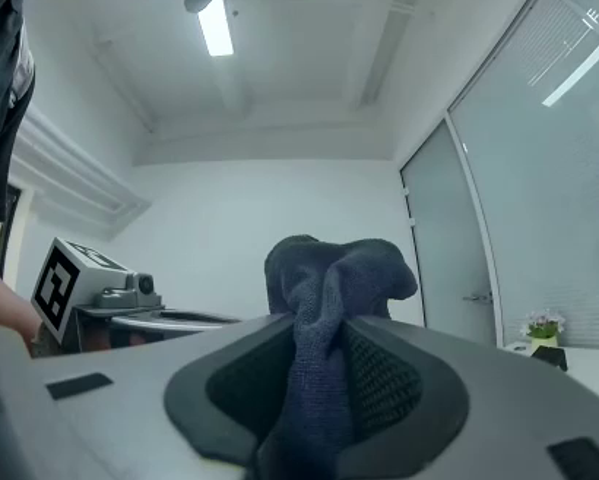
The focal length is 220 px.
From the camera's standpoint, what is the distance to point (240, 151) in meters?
2.328

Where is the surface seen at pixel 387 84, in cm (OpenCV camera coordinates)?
(104.9, -183.6, 209.6)

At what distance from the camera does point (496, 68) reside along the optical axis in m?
0.738

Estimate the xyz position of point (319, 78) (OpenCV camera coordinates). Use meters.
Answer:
(0.209, -1.890, 2.161)

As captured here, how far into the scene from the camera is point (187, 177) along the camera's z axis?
222.1cm

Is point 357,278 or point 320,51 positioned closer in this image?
point 357,278

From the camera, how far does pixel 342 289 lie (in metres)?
0.110

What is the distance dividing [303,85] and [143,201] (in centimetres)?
226.9

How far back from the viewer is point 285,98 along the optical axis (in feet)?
8.054

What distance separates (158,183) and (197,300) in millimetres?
1353

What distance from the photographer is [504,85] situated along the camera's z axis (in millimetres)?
729

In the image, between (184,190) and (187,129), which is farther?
(187,129)

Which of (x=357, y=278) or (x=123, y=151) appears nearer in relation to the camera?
(x=357, y=278)

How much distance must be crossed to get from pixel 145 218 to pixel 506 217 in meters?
3.069

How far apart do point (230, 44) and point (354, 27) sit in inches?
52.24

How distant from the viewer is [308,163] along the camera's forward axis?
7.280 ft

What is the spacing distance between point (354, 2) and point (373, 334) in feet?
8.115

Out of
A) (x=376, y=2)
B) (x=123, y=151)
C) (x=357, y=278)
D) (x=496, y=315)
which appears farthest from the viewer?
(x=123, y=151)

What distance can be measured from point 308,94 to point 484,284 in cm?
269.9

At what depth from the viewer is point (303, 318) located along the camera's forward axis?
10.9 centimetres

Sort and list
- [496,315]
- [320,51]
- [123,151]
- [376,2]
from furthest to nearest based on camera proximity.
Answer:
[123,151], [320,51], [376,2], [496,315]

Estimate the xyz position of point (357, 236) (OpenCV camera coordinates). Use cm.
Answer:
(54.9, -2.7, 207.0)

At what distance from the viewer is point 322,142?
2.334 metres
